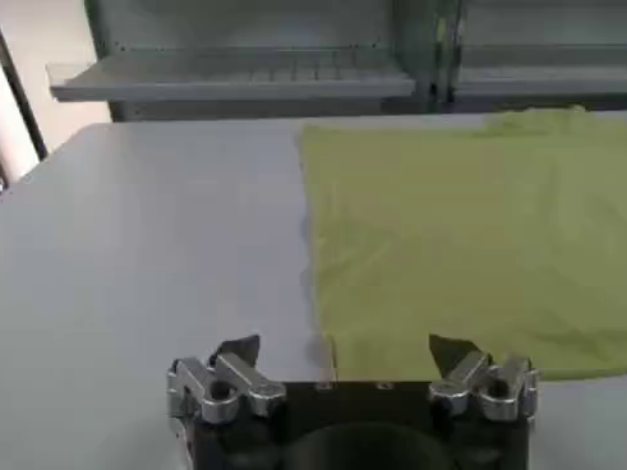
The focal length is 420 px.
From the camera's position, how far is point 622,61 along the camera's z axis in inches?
47.11

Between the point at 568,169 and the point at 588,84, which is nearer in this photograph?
the point at 568,169

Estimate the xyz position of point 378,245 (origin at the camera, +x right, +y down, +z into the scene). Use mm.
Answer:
(55, 9, 353)

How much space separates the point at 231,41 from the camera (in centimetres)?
133.1

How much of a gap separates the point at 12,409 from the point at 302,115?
1310 millimetres

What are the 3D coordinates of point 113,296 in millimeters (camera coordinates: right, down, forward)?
(-145, 45, 306)

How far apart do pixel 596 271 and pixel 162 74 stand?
3.604 ft

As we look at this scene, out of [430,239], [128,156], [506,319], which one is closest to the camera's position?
[506,319]

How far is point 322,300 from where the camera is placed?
0.299 m

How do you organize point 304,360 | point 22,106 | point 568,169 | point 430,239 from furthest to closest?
1. point 22,106
2. point 568,169
3. point 430,239
4. point 304,360

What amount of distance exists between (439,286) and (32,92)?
69.44 inches

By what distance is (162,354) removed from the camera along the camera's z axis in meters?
0.262

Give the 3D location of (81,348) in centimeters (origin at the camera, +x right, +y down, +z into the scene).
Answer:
(-14.7, 7.2, 26.7)

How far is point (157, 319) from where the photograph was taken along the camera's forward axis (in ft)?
0.938

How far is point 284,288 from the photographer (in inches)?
12.27

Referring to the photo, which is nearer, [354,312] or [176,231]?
[354,312]

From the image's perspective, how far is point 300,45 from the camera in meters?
1.342

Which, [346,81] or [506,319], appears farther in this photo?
[346,81]

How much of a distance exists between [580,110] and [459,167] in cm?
30.7

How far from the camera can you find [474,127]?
58.7cm

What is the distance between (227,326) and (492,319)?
6.97 inches

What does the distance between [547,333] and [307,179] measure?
27.5 cm

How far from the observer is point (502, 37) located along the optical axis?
134.4cm
